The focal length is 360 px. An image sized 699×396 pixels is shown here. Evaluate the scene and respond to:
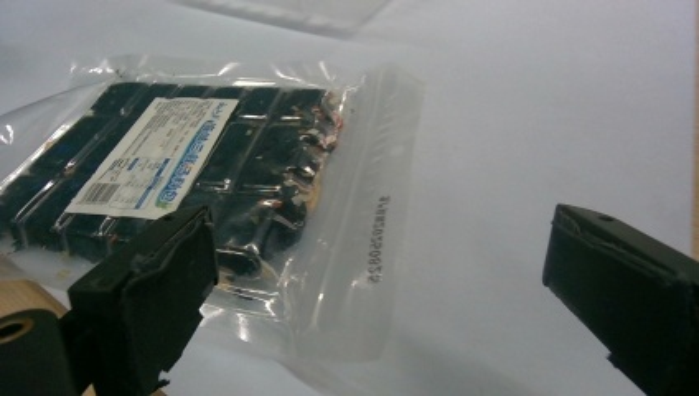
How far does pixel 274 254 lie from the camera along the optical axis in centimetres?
16.5

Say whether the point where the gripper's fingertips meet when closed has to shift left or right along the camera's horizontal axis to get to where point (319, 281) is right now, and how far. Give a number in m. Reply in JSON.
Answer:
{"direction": "left", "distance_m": 0.023}

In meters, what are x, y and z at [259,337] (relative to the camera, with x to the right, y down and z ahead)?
(-0.039, 0.062, 0.157)

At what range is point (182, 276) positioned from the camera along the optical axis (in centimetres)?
7.5

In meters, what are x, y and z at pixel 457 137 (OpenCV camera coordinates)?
(0.067, -0.037, 0.220)

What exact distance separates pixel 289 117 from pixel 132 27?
0.251m

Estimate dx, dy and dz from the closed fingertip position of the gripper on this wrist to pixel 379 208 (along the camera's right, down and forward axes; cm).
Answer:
(0.8, -0.1, 8.0)

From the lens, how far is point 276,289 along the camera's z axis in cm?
16.8

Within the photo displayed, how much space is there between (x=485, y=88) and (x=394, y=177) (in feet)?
0.336

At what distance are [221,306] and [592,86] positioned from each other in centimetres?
26.6

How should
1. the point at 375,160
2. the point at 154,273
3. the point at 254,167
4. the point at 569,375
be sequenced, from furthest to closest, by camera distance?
the point at 375,160
the point at 254,167
the point at 569,375
the point at 154,273

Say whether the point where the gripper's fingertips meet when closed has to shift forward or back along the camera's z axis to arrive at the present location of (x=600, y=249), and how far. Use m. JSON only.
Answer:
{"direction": "back", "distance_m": 0.039}

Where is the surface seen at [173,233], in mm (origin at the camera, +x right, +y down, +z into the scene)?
(-37, 8, 76)

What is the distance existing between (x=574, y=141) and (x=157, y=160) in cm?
24.0

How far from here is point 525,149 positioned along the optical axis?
8.24 inches

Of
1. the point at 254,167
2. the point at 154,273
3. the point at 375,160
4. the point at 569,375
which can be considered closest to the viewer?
the point at 154,273

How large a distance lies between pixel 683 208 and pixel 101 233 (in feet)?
0.938

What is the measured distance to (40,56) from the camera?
32.3cm

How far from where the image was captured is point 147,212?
177 mm

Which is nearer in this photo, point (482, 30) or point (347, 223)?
point (347, 223)

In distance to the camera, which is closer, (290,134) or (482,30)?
(290,134)

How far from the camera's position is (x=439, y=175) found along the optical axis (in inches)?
7.99

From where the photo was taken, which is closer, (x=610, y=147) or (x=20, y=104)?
(x=610, y=147)

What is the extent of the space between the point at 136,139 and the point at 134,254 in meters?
0.175

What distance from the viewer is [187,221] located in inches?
3.21

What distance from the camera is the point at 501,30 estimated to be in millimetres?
291

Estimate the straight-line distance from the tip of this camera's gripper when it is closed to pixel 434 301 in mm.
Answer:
68
